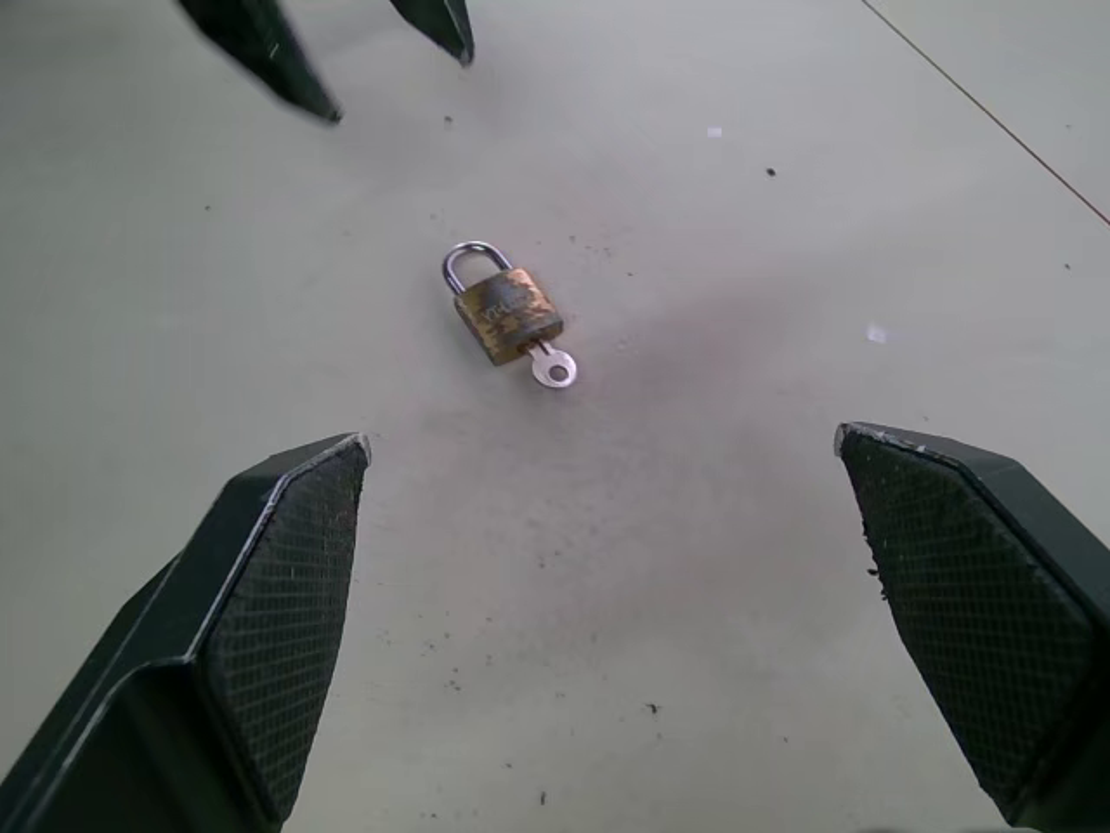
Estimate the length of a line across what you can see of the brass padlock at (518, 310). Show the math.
Actual size ≈ 2.4 cm
Endpoints: (478, 340), (543, 293)
Apparent size = √((543 − 478)² + (340 − 293)²) = 80 px
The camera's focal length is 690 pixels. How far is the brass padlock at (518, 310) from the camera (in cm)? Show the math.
Depth = focal length × actual size / apparent size = 690 × 2.4 / 80 = 20.7 cm
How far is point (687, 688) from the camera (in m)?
0.14
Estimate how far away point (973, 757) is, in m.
0.07
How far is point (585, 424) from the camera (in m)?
0.19
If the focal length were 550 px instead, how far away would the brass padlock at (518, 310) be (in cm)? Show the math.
Depth = focal length × actual size / apparent size = 550 × 2.4 / 80 = 16.5 cm
